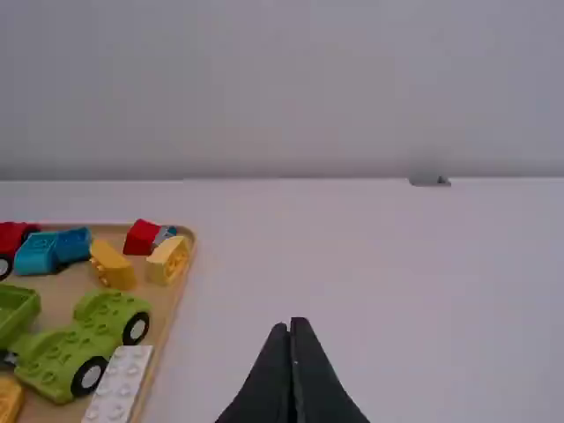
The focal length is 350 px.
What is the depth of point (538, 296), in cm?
35.3
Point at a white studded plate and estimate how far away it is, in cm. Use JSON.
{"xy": [117, 383], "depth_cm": 25.9}
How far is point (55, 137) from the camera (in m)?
0.539
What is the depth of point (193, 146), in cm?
55.9
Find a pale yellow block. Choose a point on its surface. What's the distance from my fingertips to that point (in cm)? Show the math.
Where the fingertips would meet: pixel (291, 339), depth ≈ 9.5 cm
Pale yellow block: pixel (168, 259), depth ≈ 35.2 cm
Ahead = object depth − fingertip depth = 35.2 − 9.5 = 25.7 cm
Right of the fingertips ≈ -12.4 cm
Down from the fingertips ≈ 1.1 cm
Distance = √(ahead² + right² + down²) = √(25.7² + (-12.4)² + 1.1²) = 28.6 cm
